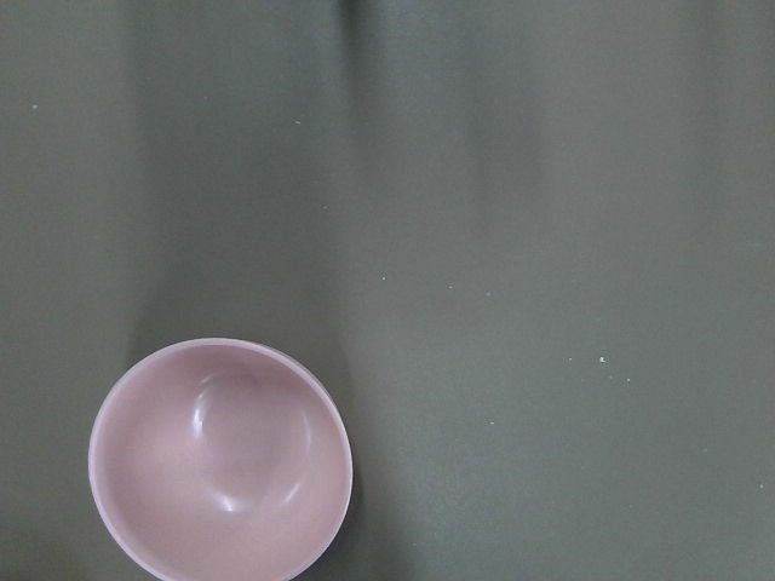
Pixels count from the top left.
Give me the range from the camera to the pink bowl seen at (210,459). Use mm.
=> 333 millimetres
